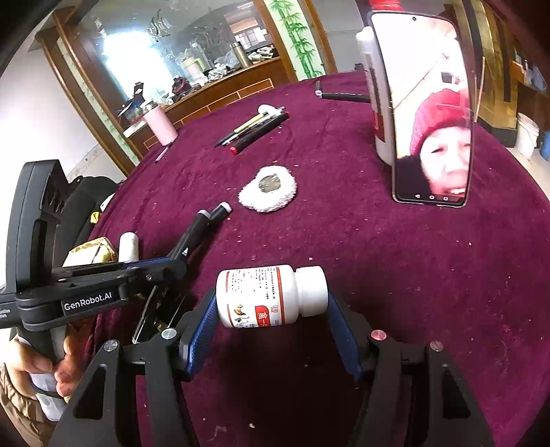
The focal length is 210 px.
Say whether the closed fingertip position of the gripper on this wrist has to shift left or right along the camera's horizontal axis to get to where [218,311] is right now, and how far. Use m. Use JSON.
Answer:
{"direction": "left", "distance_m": 0.030}

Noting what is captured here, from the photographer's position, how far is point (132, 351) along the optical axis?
0.211 feet

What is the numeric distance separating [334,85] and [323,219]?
0.471 metres

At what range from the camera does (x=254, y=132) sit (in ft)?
1.137

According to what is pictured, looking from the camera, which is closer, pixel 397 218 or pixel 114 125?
pixel 397 218

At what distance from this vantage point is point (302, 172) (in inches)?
9.45

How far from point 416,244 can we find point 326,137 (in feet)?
0.683

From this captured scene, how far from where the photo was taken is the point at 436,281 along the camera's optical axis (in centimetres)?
11.4

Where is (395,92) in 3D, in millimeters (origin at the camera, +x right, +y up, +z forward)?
(93, 109, 109)

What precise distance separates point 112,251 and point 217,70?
120.9 centimetres

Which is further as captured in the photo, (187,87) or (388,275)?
(187,87)

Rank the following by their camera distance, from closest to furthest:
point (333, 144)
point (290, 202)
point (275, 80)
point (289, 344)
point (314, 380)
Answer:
point (314, 380) → point (289, 344) → point (290, 202) → point (333, 144) → point (275, 80)

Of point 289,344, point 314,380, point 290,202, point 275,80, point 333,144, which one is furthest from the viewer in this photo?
point 275,80

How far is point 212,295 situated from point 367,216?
0.460ft

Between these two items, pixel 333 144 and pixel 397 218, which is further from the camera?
pixel 333 144

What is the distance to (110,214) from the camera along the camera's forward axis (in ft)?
1.423

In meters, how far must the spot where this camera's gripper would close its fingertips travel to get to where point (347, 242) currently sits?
0.077

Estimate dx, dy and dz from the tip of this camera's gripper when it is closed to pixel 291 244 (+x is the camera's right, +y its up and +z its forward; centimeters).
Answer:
(1.6, 3.0, 5.3)

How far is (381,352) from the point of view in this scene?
0.062m

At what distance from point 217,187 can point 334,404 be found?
284 mm

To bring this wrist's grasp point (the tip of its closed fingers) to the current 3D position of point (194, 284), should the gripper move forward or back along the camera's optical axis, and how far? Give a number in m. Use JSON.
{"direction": "forward", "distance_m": 0.064}

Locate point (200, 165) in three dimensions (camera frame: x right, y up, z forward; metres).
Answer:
(-0.133, 0.136, 0.365)

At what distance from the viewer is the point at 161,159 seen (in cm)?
51.8

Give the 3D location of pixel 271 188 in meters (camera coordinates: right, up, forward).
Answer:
(0.000, 0.048, 0.203)

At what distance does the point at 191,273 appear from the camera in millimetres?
205

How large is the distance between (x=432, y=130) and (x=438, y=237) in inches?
3.38

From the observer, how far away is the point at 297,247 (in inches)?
7.02
